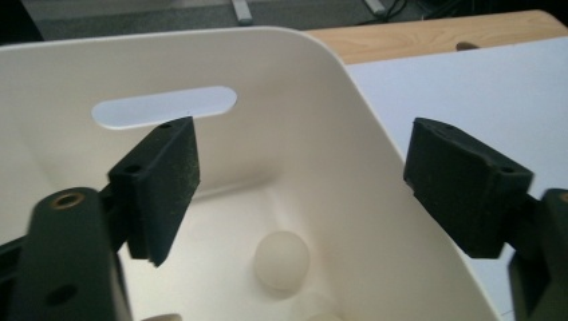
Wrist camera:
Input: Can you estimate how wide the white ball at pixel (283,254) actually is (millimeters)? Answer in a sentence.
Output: The white ball at pixel (283,254) is approximately 43 mm in width.
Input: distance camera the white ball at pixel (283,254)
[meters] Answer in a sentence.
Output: Looking through the camera, the white ball at pixel (283,254) is about 0.236 m away.
